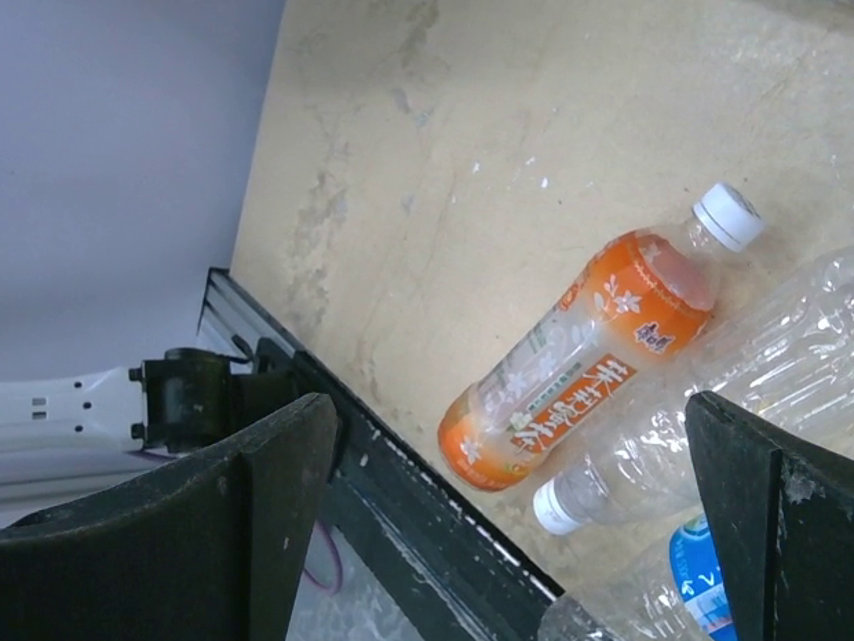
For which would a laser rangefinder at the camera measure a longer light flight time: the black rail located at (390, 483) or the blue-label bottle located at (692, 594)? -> the black rail
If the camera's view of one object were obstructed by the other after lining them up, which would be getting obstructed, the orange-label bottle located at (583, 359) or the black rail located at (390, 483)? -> the black rail
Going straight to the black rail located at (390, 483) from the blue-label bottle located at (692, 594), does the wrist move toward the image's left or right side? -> left
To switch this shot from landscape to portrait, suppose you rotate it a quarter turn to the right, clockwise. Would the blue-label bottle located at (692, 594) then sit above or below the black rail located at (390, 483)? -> below
